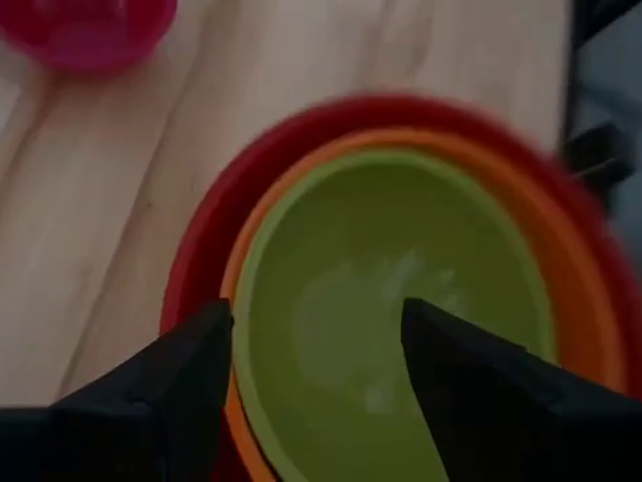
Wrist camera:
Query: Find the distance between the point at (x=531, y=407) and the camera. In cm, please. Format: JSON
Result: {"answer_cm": 6.3}
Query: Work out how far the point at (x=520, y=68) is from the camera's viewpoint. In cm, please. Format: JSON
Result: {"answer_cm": 43.0}
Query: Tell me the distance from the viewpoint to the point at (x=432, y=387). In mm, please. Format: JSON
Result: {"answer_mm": 92}
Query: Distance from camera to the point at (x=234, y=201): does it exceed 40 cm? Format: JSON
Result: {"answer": false}
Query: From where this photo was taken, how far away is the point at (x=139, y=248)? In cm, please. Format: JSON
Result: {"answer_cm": 26.8}
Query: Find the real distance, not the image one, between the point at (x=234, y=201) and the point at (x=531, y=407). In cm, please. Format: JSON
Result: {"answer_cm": 15.5}
